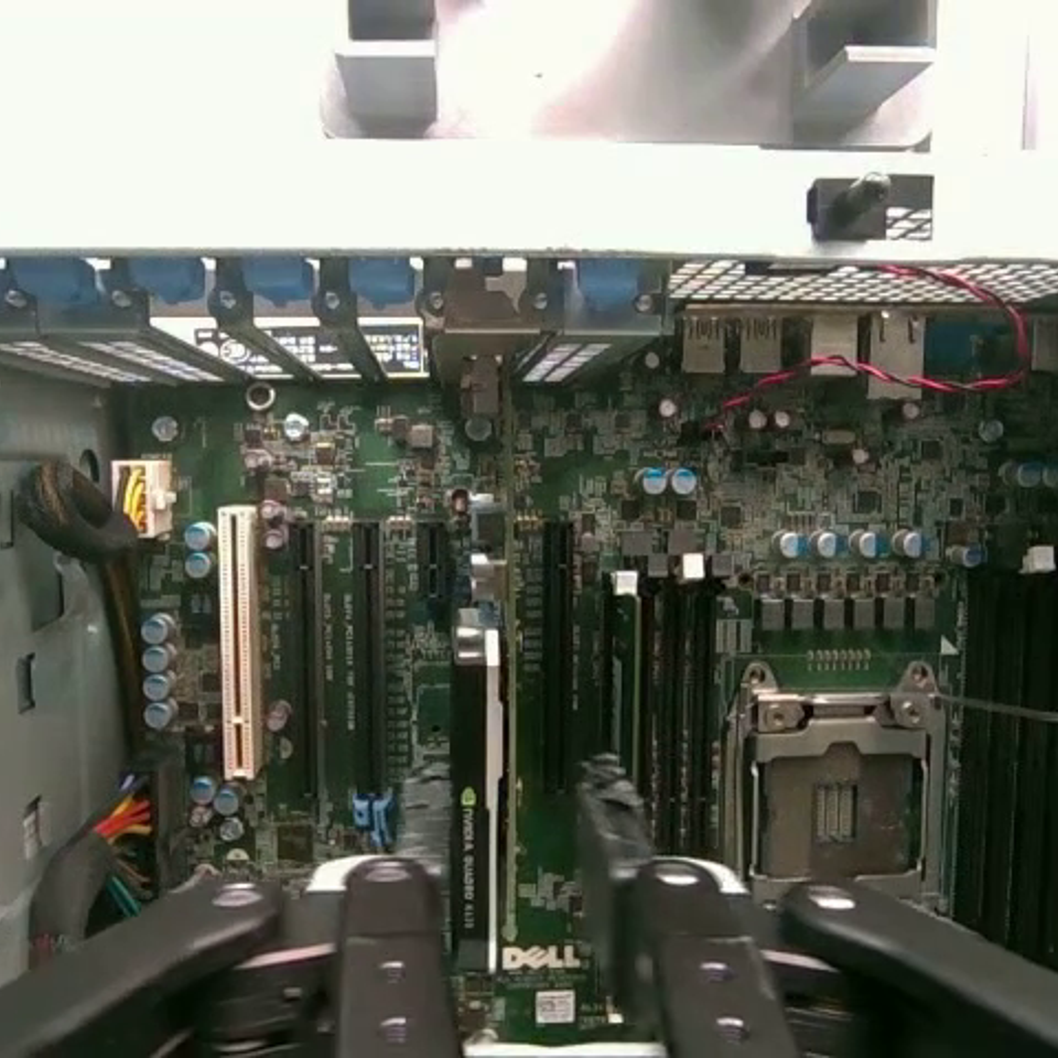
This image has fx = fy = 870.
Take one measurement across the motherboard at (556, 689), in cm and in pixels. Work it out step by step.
Actual size ≈ 27.3 cm
Edges: (154, 733), (969, 645)
Size in the image = √((969 − 154)² + (733 − 645)²) = 820 px
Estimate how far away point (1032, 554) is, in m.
0.271
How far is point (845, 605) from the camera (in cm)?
28.5
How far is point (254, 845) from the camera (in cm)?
28.8
